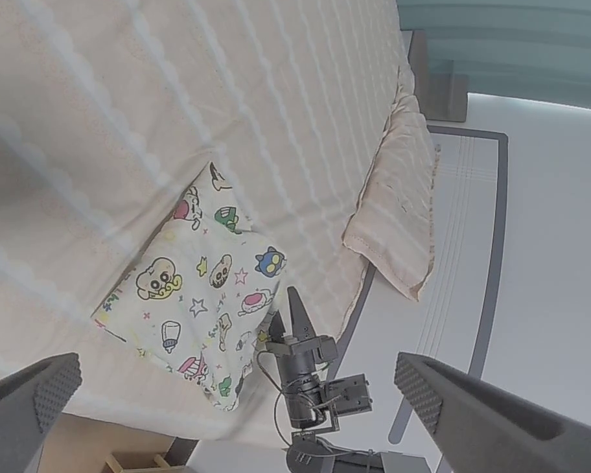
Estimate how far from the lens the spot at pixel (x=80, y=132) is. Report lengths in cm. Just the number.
22.7
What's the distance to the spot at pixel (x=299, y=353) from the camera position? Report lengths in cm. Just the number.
50.6
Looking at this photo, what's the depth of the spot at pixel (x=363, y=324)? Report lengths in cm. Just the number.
114.8
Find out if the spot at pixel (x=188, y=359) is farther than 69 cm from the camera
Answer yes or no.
no
